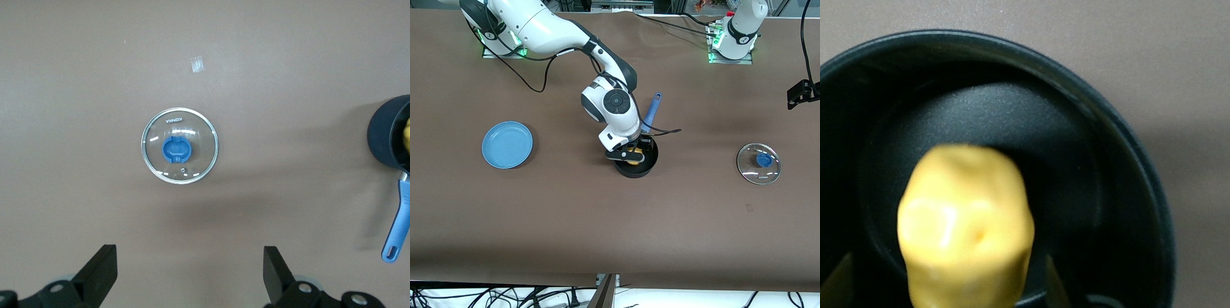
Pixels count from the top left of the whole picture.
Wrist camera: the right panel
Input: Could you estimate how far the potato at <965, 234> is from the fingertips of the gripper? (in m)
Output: My estimate: 0.03 metres.
